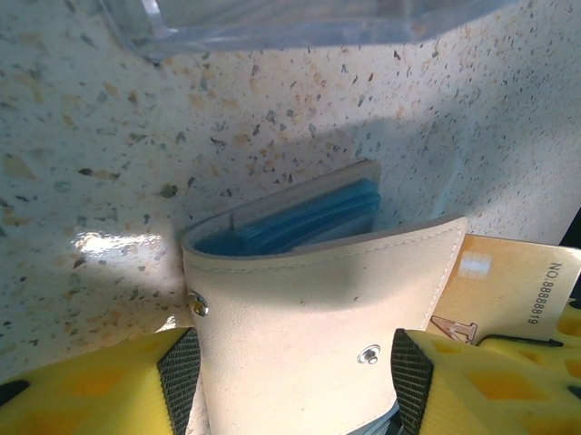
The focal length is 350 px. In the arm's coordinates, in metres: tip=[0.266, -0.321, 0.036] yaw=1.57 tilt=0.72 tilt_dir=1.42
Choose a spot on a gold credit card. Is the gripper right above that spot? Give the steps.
Gold credit card: pixel (517, 281)
Where the gripper would land: (287, 338)
Offset right in the image ≈ 0.068 m
Offset up in the image ≈ 0.002 m
Image right, in the arm's axes = (cos(yaw), sin(yaw)) = (cos(1.57), sin(1.57)) = (0.001, 1.000)
Image up, in the arm's axes = (-sin(yaw), cos(yaw)) = (-1.000, 0.001)
Move = offset right * image right + offset up * image up = 0.068 * (0.001, 1.000) + 0.002 * (-1.000, 0.001) = (-0.002, 0.068) m
Goal = tip + move = (0.266, -0.321) + (-0.002, 0.068) = (0.264, -0.253) m
Length of the move = sqrt((-0.002)^2 + 0.068^2) = 0.068 m
Lined up (within 0.02 m)? 0.068 >= 0.02, so no
